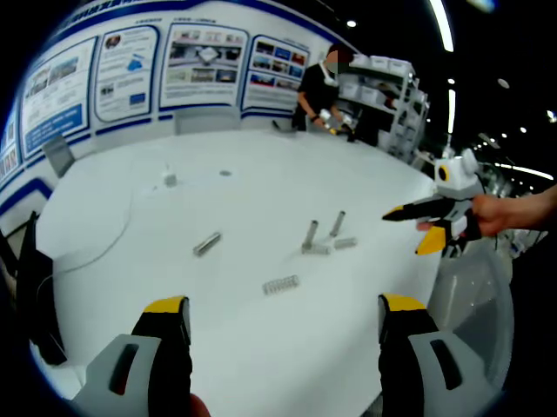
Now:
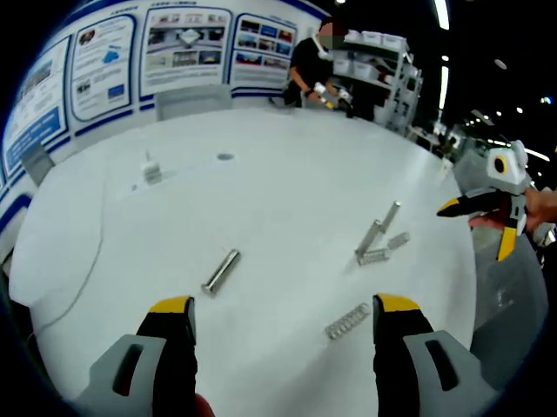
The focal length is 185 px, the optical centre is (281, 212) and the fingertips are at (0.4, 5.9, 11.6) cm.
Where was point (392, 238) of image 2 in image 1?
[340, 240]
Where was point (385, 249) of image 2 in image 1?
[328, 247]
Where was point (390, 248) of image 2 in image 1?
[334, 247]
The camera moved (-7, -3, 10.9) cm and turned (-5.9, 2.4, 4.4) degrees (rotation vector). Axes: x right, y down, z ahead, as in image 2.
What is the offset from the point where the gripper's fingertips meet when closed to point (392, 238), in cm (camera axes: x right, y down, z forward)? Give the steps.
Same point in image 1: (340, 240)
Lens distortion: too large to triangulate
Estimated depth ≈ 24.6 cm
Right of the camera ≈ 17.1 cm
Down from the camera ≈ 4.0 cm
Offset = (right, down, depth) - fingertips = (17.1, 4.0, 24.6) - (0.4, 5.9, 11.6) = (16.7, -1.9, 13.0) cm
Between the fingers? no
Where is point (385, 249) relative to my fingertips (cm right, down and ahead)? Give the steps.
Same point in image 1: (328, 247)
Lens distortion: too large to triangulate
Estimated depth ≈ 22.8 cm
Right of the camera ≈ 14.6 cm
Down from the camera ≈ 5.2 cm
Offset = (right, down, depth) - fingertips = (14.6, 5.2, 22.8) - (0.4, 5.9, 11.6) = (14.2, -0.7, 11.2) cm
Between the fingers? no
